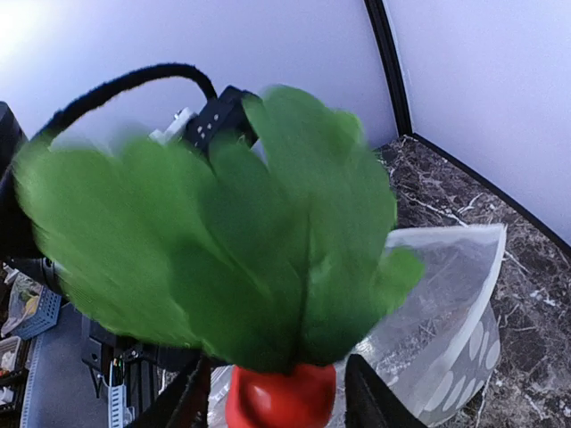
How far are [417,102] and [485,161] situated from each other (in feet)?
0.742

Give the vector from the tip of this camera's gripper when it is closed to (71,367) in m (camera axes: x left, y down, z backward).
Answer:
(0.488, 0.311, -0.455)

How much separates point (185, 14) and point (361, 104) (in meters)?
0.454

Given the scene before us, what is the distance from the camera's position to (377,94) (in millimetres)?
693

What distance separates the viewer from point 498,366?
0.284 m

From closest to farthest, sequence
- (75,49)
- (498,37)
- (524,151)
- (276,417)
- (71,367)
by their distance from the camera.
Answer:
(276,417) < (498,37) < (524,151) < (75,49) < (71,367)

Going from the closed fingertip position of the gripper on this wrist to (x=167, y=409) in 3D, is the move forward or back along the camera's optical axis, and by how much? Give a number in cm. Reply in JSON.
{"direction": "back", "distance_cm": 3.3}

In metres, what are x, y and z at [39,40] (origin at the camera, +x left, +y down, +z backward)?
(0.466, -0.341, -0.404)

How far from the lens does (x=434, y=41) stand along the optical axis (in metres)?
0.469

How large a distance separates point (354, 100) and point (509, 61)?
1.296 ft

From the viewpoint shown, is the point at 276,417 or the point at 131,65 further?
the point at 131,65

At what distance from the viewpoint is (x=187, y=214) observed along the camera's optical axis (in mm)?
73

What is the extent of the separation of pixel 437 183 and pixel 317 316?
56.2 centimetres

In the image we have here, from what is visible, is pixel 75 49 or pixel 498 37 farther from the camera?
pixel 75 49

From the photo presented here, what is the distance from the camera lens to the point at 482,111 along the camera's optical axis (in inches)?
17.63

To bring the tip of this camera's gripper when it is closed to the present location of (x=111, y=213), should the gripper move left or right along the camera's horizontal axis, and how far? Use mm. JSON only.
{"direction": "left", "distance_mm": 42}

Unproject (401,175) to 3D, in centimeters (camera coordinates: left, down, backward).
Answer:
(-26.3, -8.3, -60.7)

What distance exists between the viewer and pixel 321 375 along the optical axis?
0.095 m

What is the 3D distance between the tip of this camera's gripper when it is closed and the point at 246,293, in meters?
0.034

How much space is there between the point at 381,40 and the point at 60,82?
70.3 cm

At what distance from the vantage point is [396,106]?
70.3cm

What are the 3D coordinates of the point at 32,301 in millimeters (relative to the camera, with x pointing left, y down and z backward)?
(712, 253, -666)

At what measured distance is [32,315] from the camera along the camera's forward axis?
0.636 metres

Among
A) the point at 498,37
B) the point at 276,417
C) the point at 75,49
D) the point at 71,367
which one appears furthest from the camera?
the point at 71,367

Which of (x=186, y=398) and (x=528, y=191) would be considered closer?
(x=186, y=398)

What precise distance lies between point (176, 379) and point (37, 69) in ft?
2.204

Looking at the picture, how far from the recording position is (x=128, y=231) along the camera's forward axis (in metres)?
0.071
